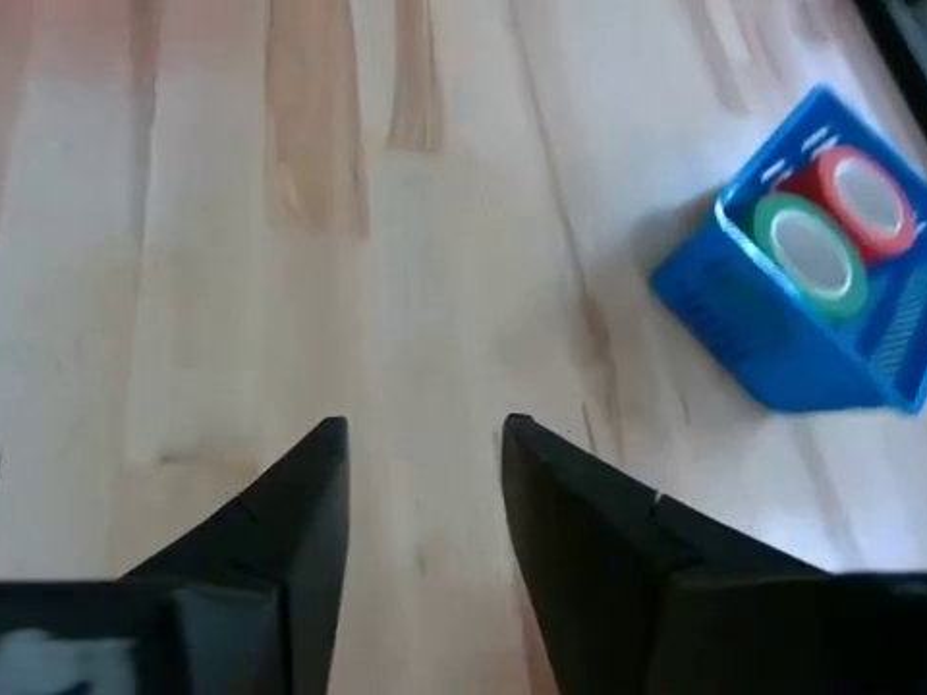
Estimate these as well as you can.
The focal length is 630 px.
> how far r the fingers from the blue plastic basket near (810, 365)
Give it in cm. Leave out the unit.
23.0
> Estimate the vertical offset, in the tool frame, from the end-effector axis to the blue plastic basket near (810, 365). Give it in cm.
down: 4.4
